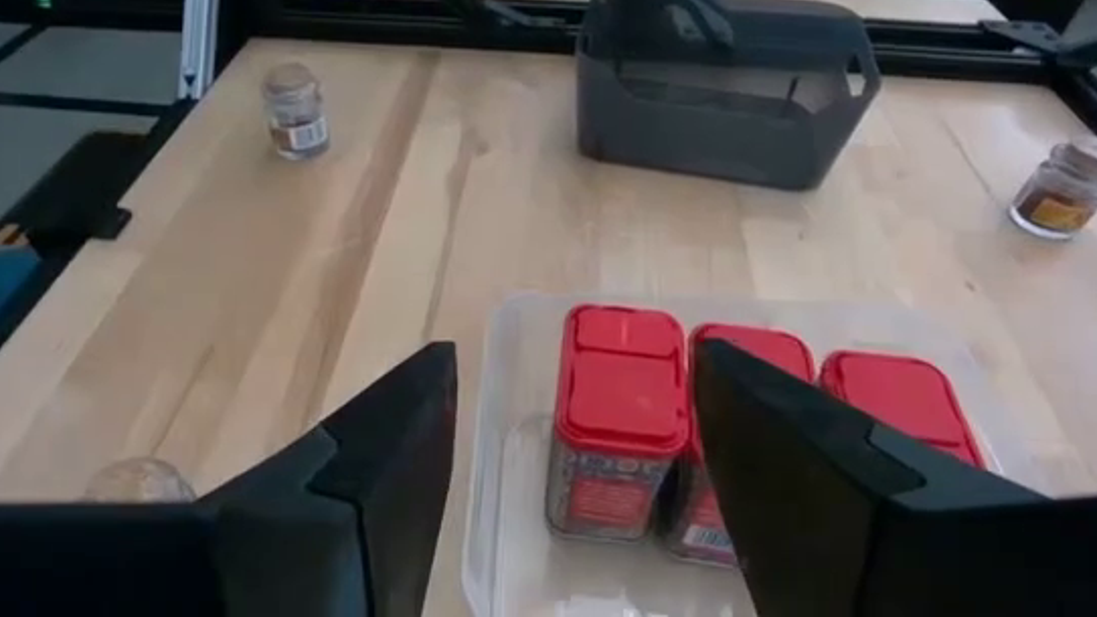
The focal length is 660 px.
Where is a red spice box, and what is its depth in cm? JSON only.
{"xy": [620, 395], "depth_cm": 23.9}
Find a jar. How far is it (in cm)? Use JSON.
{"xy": [1069, 185], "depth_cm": 40.7}
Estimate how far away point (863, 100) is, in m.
0.404
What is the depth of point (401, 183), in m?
0.463
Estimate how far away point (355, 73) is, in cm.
57.1
